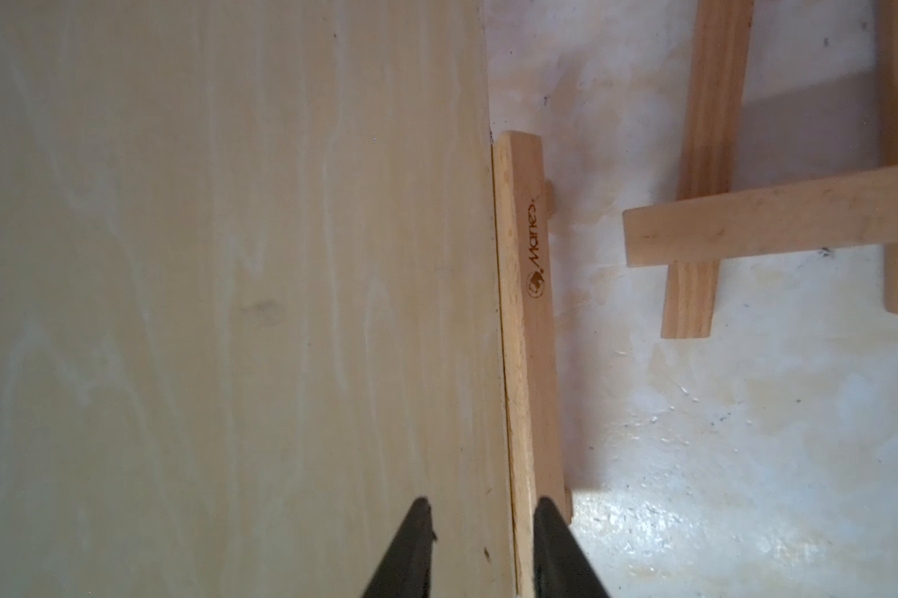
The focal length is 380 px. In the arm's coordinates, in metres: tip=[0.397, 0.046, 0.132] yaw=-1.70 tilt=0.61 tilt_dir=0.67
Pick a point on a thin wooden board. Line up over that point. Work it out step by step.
Thin wooden board: at (870, 206)
Going straight down, the gripper lands at: (583, 398)
Error right in the image ≈ 0.092 m
Error up in the image ≈ 0.077 m
Image right, in the arm's axes = (cos(yaw), sin(yaw)) = (cos(-1.70), sin(-1.70)) = (-0.129, -0.992)
Image up, in the arm's axes = (-sin(yaw), cos(yaw)) = (0.992, -0.129)
Move = error right · image right + error up · image up = 0.092 · (-0.129, -0.992) + 0.077 · (0.992, -0.129) = (0.065, -0.101) m
New position = tip + move = (0.397, 0.046) + (0.065, -0.101) = (0.462, -0.055) m
Distance to move = √(0.065² + (-0.101)²) = 0.120 m
Lined up already (within 0.02 m)? 0.120 ≥ 0.02, so no
